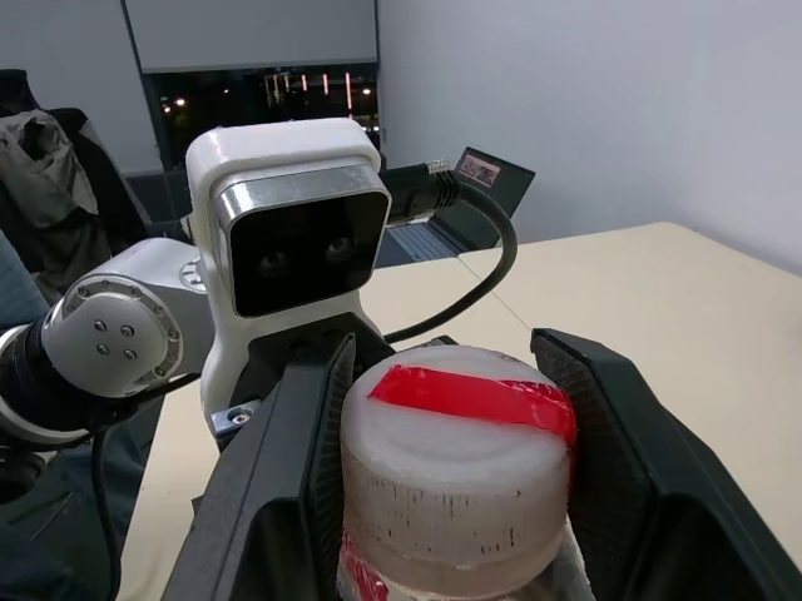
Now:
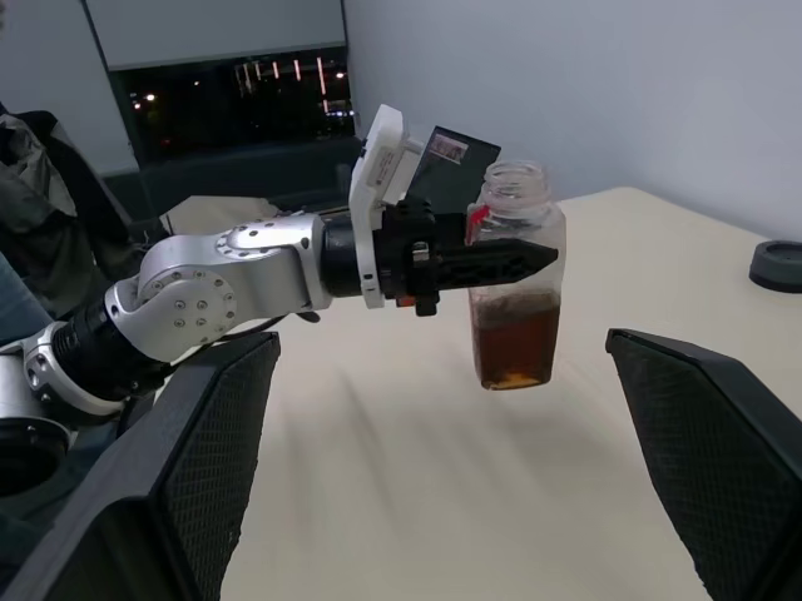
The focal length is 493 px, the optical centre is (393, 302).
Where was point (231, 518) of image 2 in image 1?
on the gripper
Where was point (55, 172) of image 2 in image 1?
[81, 169]
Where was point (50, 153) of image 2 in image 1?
[77, 150]
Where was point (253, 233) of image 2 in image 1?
moved
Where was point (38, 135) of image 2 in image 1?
[67, 132]
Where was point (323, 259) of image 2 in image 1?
moved
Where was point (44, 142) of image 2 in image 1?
[72, 139]
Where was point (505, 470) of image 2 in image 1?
hidden
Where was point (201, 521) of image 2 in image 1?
on the gripper
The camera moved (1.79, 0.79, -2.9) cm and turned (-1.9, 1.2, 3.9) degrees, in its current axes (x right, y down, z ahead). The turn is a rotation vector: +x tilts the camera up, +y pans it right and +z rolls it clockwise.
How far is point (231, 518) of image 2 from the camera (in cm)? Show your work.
Match in image 1: it moves with the camera, so can't triangulate
Depth by eye ≈ 7.4 cm
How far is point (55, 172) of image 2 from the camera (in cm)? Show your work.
Match in image 1: (81, 169)
Lens distortion: small
Corrected for the turn = (81, 169) rotated by (1.9, -1.2, -3.9) degrees = (54, 172)
Shift in x = 54 − 55 = -1 px, too small to triangulate
Depth by eye ≈ 111.7 cm
